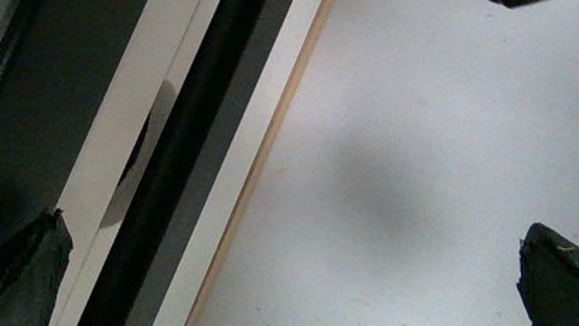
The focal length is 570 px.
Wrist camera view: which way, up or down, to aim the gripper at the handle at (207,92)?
Up
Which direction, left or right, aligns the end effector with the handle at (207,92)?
Left
